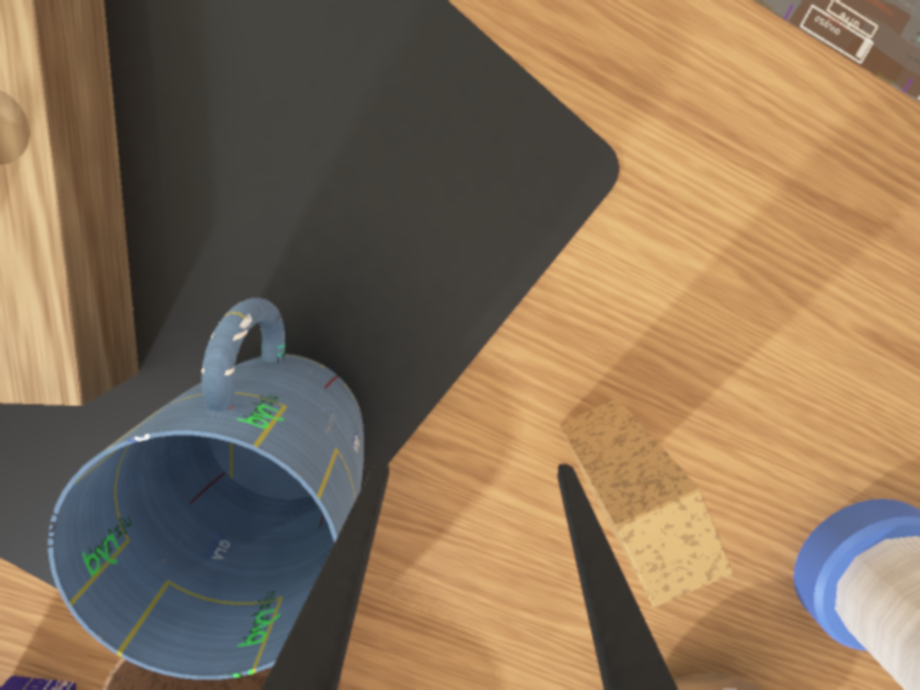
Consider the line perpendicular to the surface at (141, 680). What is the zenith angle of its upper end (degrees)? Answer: 85
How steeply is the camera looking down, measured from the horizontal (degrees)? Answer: 75
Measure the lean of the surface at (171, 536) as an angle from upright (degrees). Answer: 2
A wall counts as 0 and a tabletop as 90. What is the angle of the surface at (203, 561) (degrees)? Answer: 3
